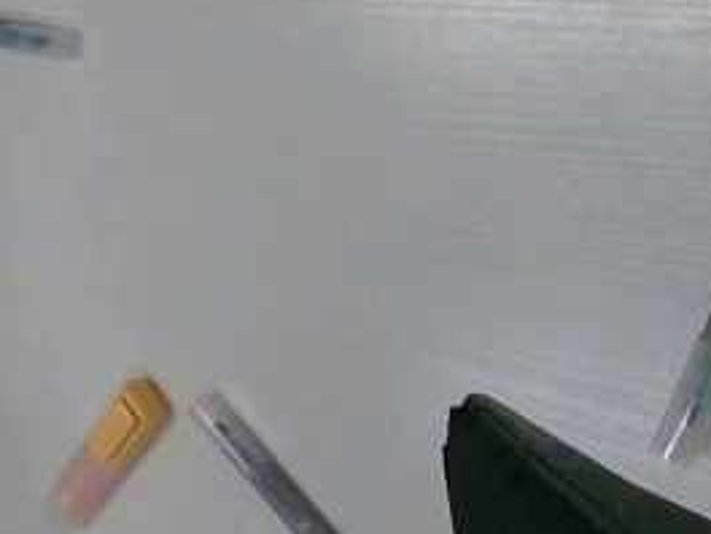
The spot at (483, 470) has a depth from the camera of 13.3cm.
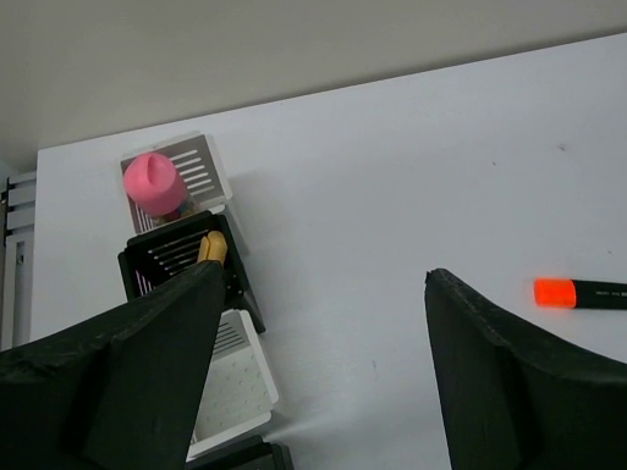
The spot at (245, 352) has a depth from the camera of 43.8cm.
